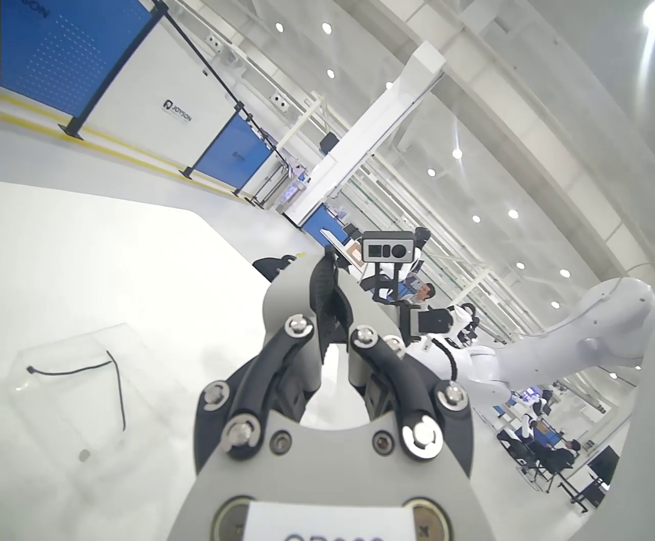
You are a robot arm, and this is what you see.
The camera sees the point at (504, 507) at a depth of 2.64 meters.
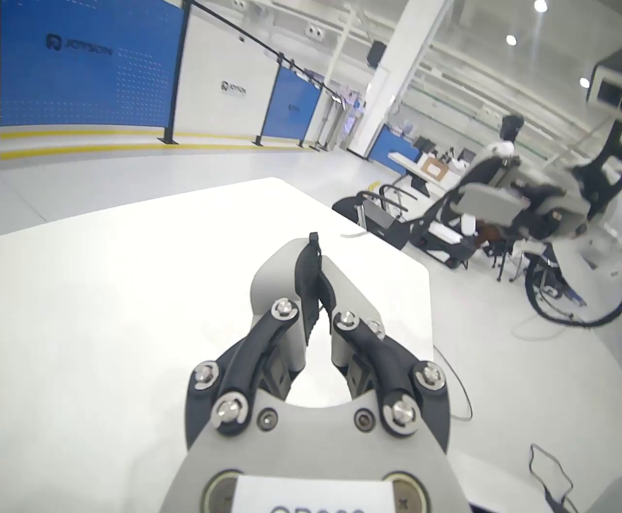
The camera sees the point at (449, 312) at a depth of 1.85 meters.
